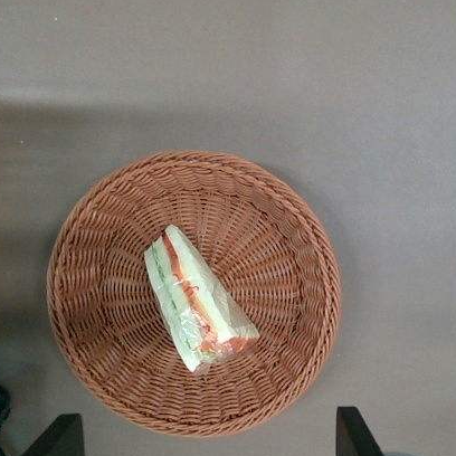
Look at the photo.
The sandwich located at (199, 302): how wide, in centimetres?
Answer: Around 6.4 centimetres.
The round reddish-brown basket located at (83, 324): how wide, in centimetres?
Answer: Around 29.1 centimetres.
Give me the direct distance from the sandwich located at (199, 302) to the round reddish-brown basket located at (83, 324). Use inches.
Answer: Around 6.1 inches.
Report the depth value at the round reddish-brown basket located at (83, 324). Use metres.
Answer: Around 0.455 metres.
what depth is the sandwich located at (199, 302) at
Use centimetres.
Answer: Around 38.5 centimetres.
